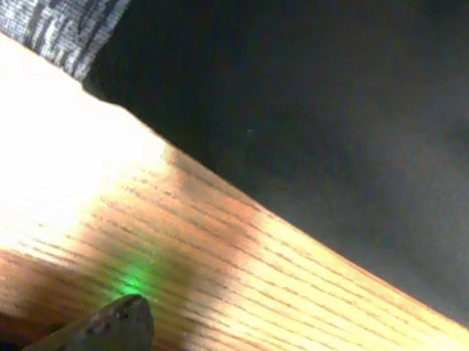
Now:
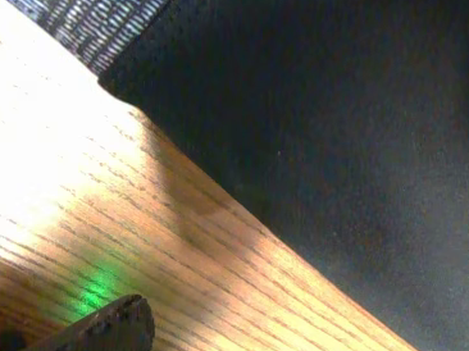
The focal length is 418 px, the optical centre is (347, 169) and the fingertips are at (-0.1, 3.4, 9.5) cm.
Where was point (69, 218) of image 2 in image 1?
[87, 216]
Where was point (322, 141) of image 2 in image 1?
[290, 115]
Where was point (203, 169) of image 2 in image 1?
[190, 156]
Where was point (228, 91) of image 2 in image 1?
[197, 81]
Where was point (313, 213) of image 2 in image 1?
[295, 184]
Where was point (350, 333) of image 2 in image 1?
[358, 295]
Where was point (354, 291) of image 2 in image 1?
[349, 252]
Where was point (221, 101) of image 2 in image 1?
[194, 91]
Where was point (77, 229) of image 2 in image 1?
[95, 225]
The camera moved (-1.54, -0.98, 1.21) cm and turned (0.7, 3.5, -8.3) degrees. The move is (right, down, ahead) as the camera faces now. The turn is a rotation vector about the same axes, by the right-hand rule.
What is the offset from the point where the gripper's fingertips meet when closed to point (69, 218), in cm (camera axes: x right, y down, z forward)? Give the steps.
In image 1: (87, 216)
Lens distortion: small
Corrected for the turn = (87, 216) rotated by (-0.7, -3.5, 8.3) degrees = (45, 182)
Disparity in y = 182 - 218 = -36 px
Pixels from centre = 182 - 169 = 13 px
Depth = (focal length × move down - pixels from centre × move ahead) / disparity = (418 × (-0.98) - 13 × 1.21) / (-36) = (-409.64 - 15.73) / (-36) = -425.37 / (-36) = 11.8 cm
Right of the camera ≈ -8.0 cm
Down from the camera ≈ 1.4 cm
From the fingertips = (right, down, depth) - fingertips = (-8.0, 1.4, 11.8) - (-0.1, 3.4, 9.5) = (-7.9, -2.0, 2.3) cm
Between the fingers? no
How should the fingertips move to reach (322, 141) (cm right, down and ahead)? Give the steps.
In image 1: (290, 115)
Lens distortion: small
Corrected for the turn = (290, 115) rotated by (-0.7, -3.5, 8.3) degrees = (272, 110)
Disparity in x = 272 - 322 = -50 px
Pixels from centre = 272 - 347 = -75 px
Depth = (focal length × move right - pixels from centre × move ahead) / disparity = (418 × (-1.54) - (-75) × 1.21) / (-50) = (-643.72 - (-90.75)) / (-50) = -552.97 / (-50) = 11.1 cm
Right of the camera = (x - centre x) × depth / focal length = (322 - 347) × 11.1 / 418 = -0.7 cm
Down from the camera = (y - centre y) × depth / focal length = (141 - 169) × 11.1 / 418 = -0.7 cm
From the fingertips = (right, down, depth) - fingertips = (-0.7, -0.7, 11.1) - (-0.1, 3.4, 9.5) = (-0.6, -4.1, 1.6) cm
Between the fingers? no
